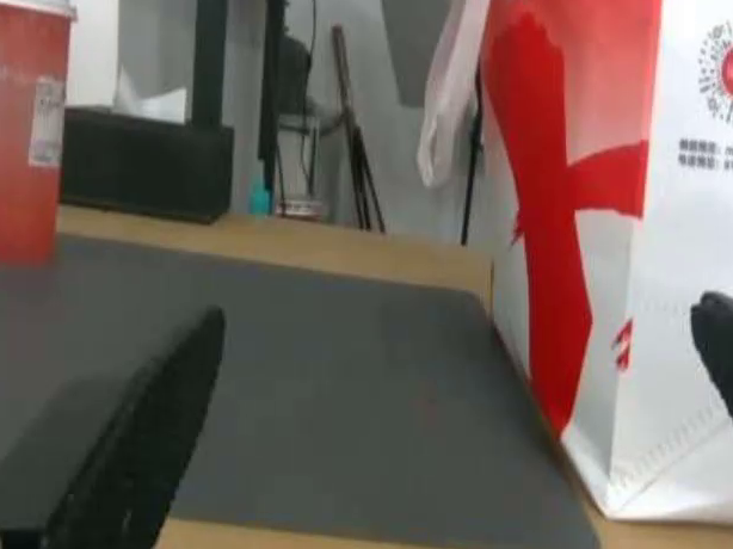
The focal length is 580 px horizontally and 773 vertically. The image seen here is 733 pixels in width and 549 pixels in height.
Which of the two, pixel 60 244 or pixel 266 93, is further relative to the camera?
pixel 266 93

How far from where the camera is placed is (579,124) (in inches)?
12.68

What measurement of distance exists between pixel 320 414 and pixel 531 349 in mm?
143

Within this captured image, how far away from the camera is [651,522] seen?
0.321 metres

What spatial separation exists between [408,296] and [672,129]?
35.2 cm

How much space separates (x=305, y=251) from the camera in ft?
2.404

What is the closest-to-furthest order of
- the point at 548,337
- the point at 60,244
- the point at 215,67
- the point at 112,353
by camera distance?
the point at 548,337 → the point at 112,353 → the point at 60,244 → the point at 215,67

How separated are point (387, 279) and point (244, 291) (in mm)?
170

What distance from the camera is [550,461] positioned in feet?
1.194

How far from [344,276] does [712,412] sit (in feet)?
1.356

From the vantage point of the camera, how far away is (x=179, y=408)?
105 mm

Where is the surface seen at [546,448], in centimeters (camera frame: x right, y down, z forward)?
(12.0, 8.7, 37.8)

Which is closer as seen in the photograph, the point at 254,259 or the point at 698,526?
the point at 698,526

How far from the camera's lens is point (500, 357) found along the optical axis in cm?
50.5

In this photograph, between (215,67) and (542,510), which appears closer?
(542,510)

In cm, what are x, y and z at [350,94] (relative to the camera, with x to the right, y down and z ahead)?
(-7.2, -67.7, 291.4)

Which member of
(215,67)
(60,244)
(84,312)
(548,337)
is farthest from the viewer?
(215,67)

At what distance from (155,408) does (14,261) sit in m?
0.541

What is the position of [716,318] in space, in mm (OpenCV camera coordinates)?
(69, 7, 109)

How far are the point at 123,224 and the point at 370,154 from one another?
2.620 metres

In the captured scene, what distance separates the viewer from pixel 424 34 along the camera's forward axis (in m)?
1.884

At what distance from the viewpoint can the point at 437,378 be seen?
44.9cm

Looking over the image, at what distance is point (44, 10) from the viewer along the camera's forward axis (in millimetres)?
512
